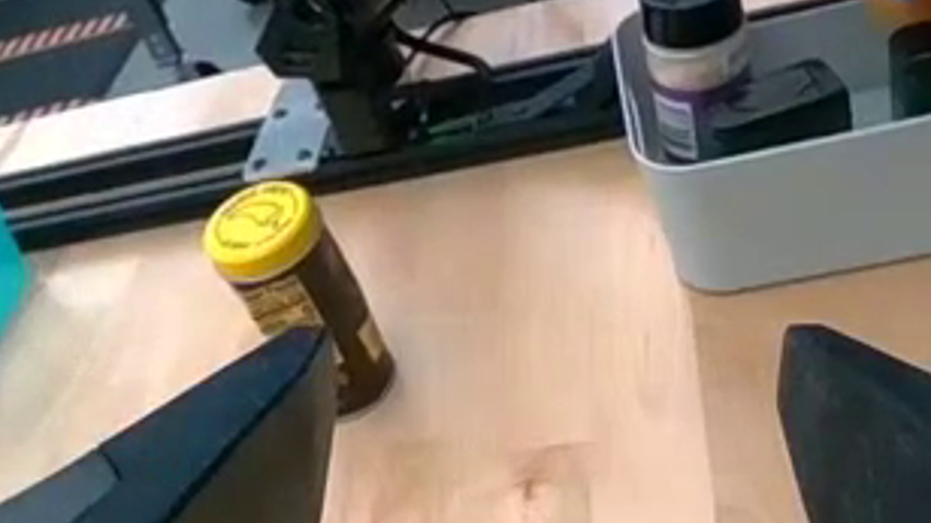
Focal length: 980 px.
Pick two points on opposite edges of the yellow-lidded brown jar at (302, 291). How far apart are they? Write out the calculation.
Real size ~ 11.6 cm
Endpoints: (238, 195), (376, 401)
Size in pixels = sqrt((376 - 238)**2 + (401 - 195)**2) = 248 px
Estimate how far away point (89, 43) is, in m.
3.137
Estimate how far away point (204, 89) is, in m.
0.754
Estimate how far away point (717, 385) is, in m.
0.407
